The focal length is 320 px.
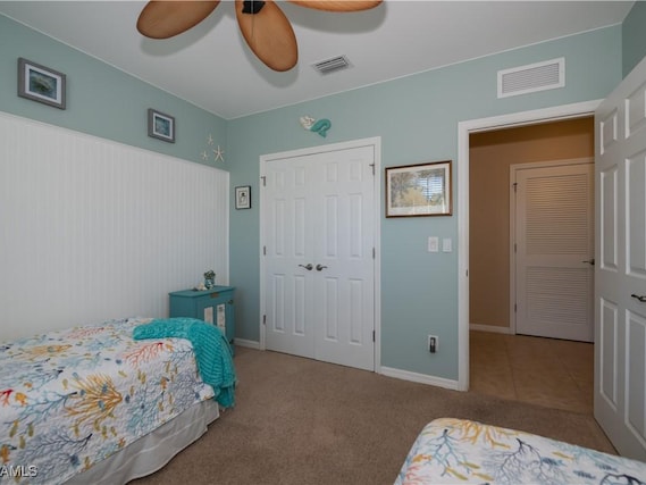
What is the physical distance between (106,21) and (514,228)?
15.0ft

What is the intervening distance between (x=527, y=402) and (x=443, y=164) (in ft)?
6.21

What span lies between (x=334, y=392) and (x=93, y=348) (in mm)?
1634

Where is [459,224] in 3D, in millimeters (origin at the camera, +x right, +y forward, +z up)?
(1072, 2494, 143)

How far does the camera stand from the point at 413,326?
2685mm

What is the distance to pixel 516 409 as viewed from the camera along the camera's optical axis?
222 centimetres

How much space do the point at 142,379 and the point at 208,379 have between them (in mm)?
413

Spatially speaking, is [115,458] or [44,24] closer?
[115,458]

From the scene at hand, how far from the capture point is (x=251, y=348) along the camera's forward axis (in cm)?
347

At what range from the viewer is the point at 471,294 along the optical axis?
439 cm

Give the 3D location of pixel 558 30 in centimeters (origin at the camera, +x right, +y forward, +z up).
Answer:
(157, 212, 142)

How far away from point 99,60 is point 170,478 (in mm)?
2882

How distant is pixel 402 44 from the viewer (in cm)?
227

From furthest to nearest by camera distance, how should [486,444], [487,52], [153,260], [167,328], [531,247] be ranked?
1. [531,247]
2. [153,260]
3. [487,52]
4. [167,328]
5. [486,444]

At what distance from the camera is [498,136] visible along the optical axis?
4106mm

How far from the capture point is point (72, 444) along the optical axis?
4.31 feet

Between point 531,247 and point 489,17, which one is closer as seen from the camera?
point 489,17

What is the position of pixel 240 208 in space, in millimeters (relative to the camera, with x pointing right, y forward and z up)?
(-933, 3563, 384)

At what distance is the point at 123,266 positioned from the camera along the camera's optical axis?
2.60 m

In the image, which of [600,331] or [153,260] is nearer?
[600,331]

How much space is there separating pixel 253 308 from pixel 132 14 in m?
2.65

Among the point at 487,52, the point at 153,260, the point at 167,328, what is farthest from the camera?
the point at 153,260

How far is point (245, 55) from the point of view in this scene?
2.39 metres
